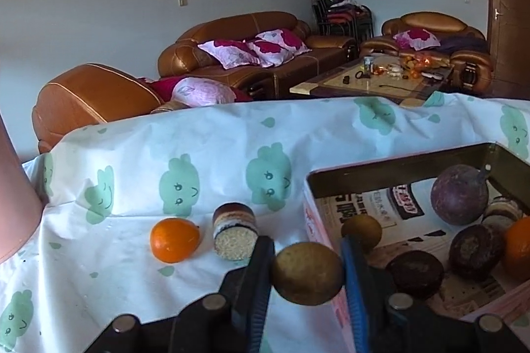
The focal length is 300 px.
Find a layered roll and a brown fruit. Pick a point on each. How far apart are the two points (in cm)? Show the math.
Layered roll: at (235, 237), depth ≈ 20.6 cm
Brown fruit: at (308, 273), depth ≈ 10.0 cm
Offset across the image ≈ 5.3 cm
Depth offset = 20.6 - 10.0 = 10.6 cm
Total distance = √(offset across the image² + depth offset²) = √(5.3² + 10.6²) = 11.9 cm
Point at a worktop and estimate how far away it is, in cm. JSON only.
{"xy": [118, 300], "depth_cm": 17.7}
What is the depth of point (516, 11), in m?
2.966
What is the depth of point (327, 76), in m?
1.864
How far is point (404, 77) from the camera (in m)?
1.803
